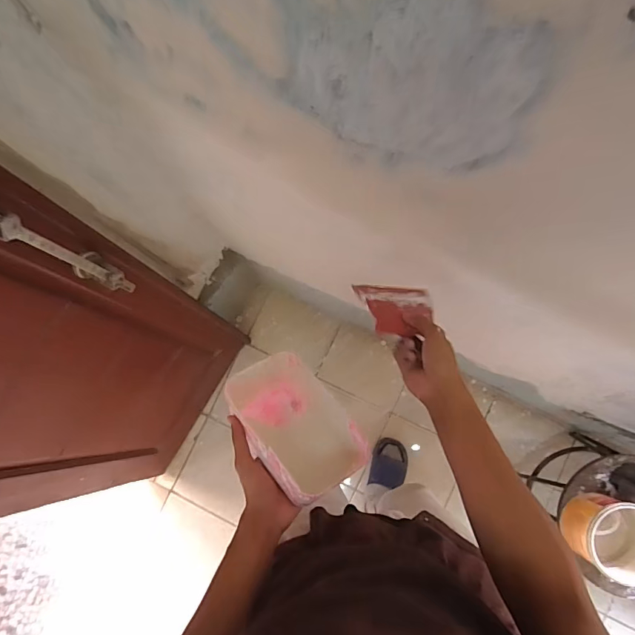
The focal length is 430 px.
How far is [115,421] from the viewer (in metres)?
1.05

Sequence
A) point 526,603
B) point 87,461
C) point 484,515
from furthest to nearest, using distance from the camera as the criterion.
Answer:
1. point 87,461
2. point 484,515
3. point 526,603

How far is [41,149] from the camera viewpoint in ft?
2.44

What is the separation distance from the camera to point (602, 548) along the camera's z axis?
86.6 cm

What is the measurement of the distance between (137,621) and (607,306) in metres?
1.81

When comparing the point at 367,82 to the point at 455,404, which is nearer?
the point at 367,82

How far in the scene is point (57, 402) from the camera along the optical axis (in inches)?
34.73

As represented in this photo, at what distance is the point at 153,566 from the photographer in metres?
1.54

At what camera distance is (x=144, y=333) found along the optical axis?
1026 millimetres

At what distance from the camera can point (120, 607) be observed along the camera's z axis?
1.52 meters

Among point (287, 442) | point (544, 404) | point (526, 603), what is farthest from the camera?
point (544, 404)

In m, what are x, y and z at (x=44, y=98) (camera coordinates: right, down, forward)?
(-0.406, -0.317, 0.724)

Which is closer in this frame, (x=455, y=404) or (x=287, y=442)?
(x=455, y=404)

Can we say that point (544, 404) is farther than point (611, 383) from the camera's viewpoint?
Yes

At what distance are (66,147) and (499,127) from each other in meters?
0.69

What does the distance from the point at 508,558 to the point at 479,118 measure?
421 millimetres

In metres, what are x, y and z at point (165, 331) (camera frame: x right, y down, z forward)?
(-0.372, 0.047, 1.096)

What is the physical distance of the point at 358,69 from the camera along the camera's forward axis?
1.440 feet

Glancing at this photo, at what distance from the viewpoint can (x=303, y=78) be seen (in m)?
0.49

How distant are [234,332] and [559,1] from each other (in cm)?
134.0

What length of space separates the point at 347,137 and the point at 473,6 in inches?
9.08

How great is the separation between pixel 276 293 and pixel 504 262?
3.204ft

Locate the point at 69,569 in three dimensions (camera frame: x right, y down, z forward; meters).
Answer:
(-0.917, 0.946, 1.541)
